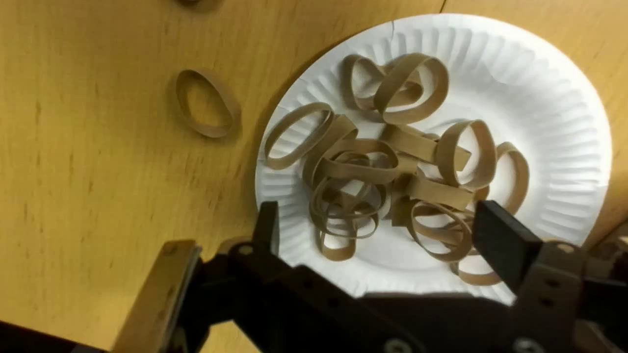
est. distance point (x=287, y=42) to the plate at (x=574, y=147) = 19.1 cm
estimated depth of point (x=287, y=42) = 22.3 cm
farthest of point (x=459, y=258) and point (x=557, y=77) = point (x=459, y=258)
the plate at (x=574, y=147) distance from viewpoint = 22.5 cm
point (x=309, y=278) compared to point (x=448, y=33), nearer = point (x=309, y=278)
